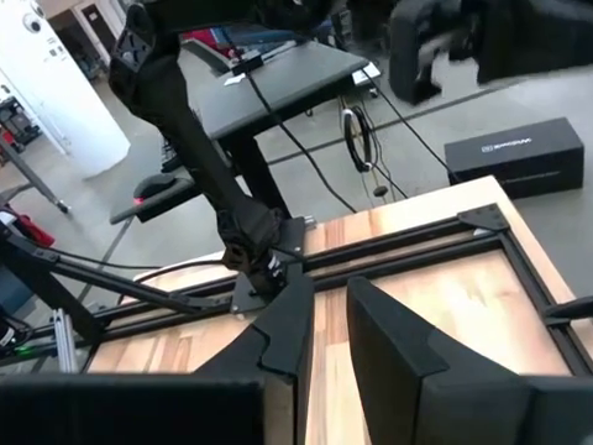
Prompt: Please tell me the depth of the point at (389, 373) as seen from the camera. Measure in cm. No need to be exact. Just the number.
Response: 7

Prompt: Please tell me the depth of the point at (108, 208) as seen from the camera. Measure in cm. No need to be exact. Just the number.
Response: 343

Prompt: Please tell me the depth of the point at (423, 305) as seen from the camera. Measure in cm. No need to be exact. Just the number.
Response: 56

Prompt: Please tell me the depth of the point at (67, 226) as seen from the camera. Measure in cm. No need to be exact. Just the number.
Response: 345

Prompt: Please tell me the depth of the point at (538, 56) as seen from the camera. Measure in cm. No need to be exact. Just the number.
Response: 22

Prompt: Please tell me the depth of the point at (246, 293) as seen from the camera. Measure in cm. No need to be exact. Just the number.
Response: 67

